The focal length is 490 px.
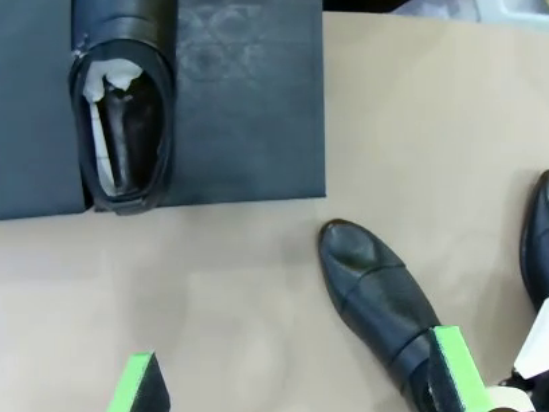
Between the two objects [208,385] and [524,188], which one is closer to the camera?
[208,385]

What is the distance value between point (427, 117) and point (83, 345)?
0.454 meters

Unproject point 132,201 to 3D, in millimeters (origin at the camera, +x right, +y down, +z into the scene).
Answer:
(-97, -3, 325)

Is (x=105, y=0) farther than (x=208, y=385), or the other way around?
(x=208, y=385)

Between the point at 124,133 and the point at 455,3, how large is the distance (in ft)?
5.156

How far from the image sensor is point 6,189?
0.403m

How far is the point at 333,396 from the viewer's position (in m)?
0.502

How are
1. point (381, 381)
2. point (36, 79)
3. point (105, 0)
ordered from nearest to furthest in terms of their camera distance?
1. point (105, 0)
2. point (36, 79)
3. point (381, 381)

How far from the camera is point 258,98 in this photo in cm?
42.5

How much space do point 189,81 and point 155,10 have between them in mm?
85

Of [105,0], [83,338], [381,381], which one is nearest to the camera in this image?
[105,0]

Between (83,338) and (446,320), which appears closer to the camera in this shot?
(83,338)

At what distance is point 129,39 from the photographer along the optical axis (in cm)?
31.2

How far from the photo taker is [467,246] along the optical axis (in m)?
0.535

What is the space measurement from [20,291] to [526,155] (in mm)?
611

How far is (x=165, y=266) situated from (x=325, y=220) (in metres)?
0.173

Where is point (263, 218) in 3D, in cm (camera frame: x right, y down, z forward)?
(-1.1, 1.2, 50.3)

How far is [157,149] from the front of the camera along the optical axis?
1.223 ft

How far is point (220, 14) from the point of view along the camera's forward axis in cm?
40.4

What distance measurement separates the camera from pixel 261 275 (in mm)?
499

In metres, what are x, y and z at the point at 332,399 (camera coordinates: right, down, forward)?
(0.062, 0.211, 0.501)

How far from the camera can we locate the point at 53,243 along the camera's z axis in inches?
18.43

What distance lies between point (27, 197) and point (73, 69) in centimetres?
14.6
